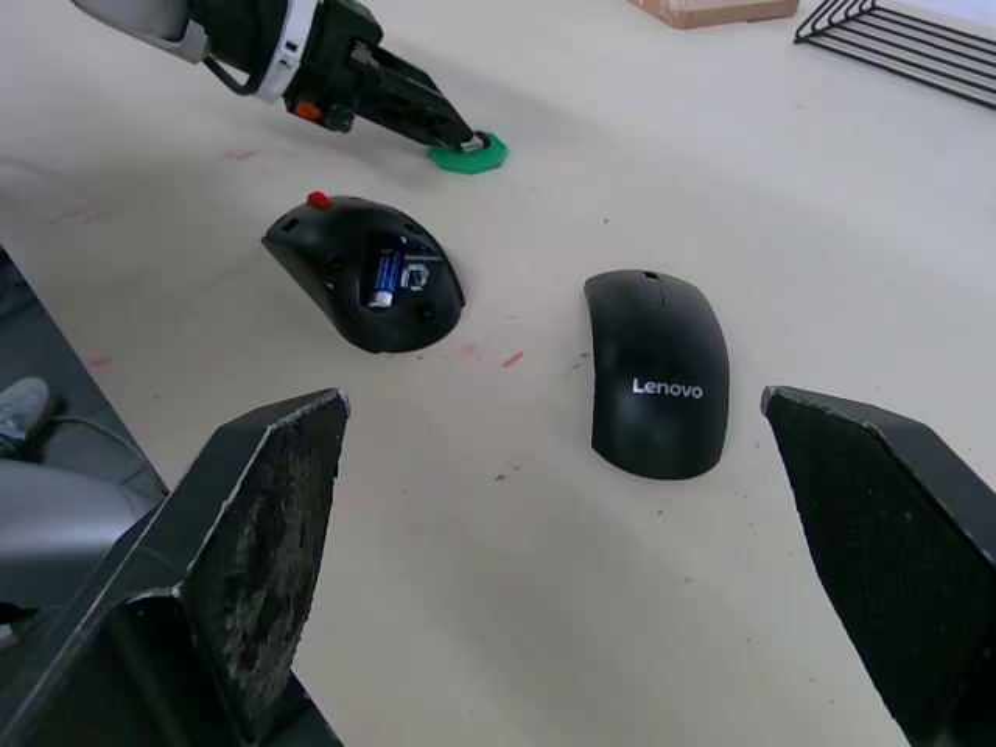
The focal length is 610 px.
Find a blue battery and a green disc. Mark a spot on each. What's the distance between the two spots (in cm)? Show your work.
Blue battery: at (392, 257), depth: about 26.0 cm
Green disc: at (486, 159), depth: about 36.8 cm
Difference in the image plane: about 8.8 cm
Depth difference = 36.8 - 26.0 = 10.8 cm
Straight-line distance = sqrt(difference in the image plane^2 + depth difference^2) = sqrt(8.8^2 + 10.8^2) = 13.9 cm
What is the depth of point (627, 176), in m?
0.37
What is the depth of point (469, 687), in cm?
17.9
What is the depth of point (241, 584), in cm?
6.3
